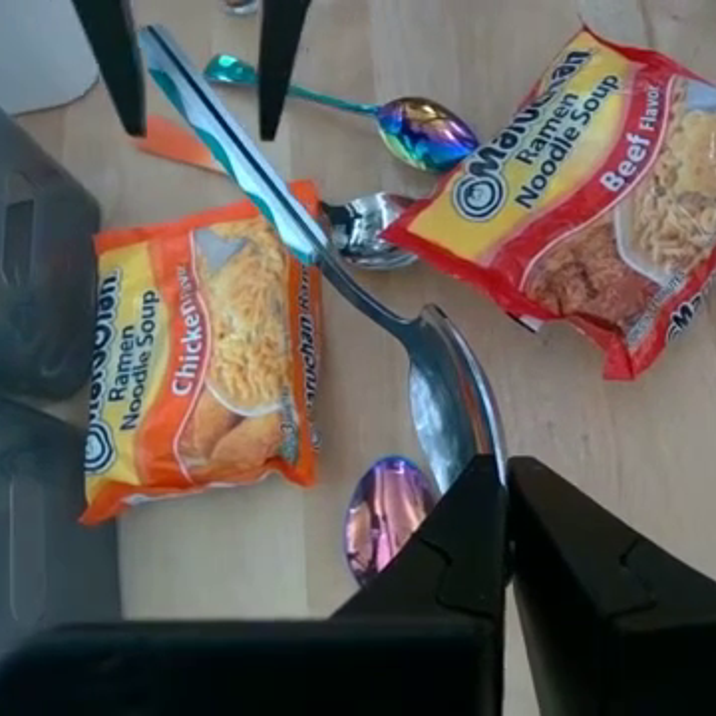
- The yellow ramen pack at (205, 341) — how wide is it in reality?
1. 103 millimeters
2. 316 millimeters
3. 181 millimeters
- 1.
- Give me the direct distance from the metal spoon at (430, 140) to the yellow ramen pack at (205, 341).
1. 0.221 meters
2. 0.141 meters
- 2.
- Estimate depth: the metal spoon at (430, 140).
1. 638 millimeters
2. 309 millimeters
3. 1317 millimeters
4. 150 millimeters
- 2.
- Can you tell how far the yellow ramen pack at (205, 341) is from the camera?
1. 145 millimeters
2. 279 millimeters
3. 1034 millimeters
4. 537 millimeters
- 2.
